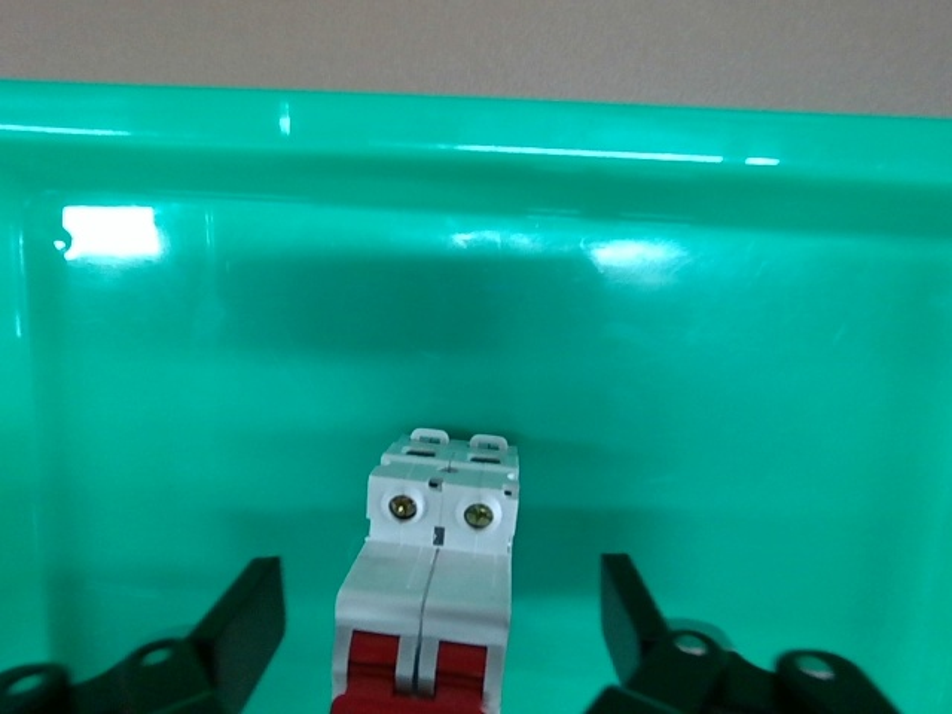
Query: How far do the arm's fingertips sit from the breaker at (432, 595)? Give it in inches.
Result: 1.8 in
